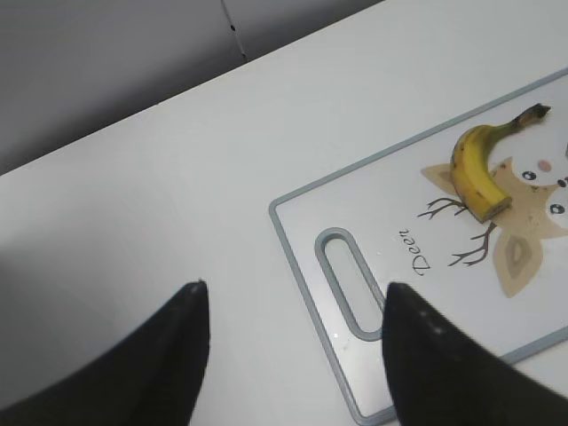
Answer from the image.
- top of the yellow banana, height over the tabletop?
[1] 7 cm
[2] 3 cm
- 2
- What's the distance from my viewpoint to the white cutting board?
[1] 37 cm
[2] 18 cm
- 1
